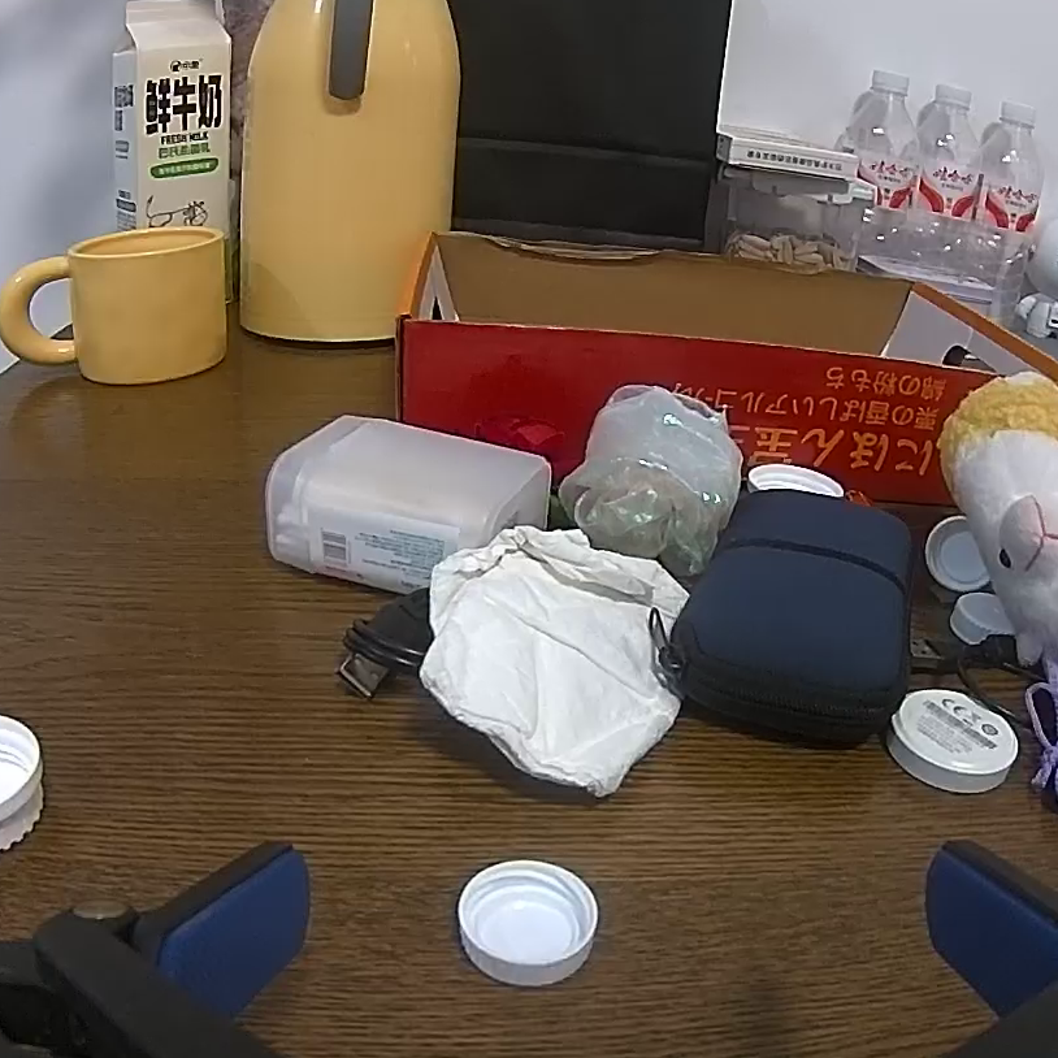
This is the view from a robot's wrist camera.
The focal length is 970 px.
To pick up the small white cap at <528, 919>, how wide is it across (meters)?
0.030 meters.
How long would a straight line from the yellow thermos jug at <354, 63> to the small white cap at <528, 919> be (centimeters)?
47.4 centimeters.
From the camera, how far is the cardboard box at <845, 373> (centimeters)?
40.2 centimeters.
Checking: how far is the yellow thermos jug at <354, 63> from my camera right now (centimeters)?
46.6 centimeters.
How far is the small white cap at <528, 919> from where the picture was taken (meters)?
0.201 meters.
